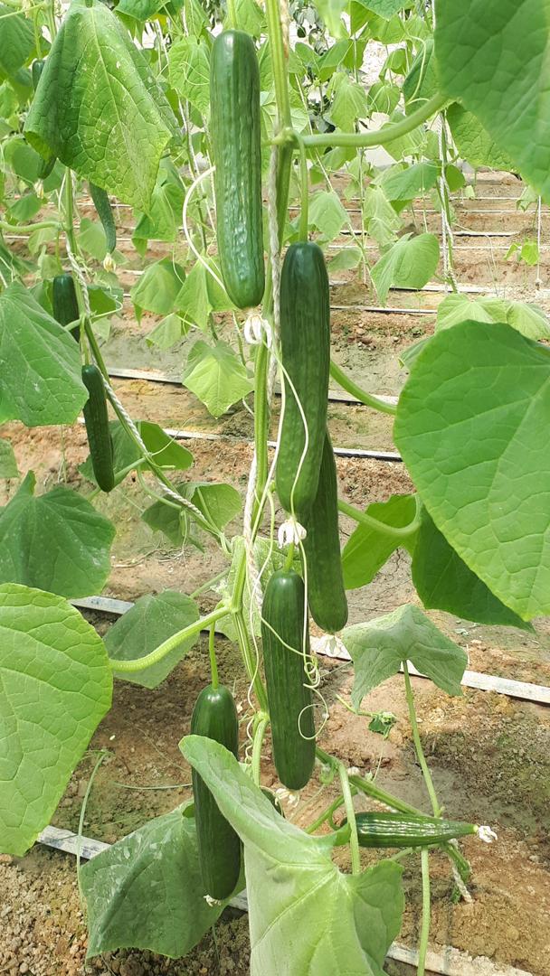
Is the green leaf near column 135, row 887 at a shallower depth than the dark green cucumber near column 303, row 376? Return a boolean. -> False
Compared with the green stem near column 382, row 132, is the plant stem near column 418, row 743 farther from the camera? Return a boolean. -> True
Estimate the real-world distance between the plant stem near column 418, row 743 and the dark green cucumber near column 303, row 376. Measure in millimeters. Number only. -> 375
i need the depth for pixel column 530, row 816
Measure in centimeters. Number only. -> 115.3
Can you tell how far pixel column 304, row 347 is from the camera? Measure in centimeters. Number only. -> 75.2
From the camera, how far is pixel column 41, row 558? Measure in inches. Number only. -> 40.9
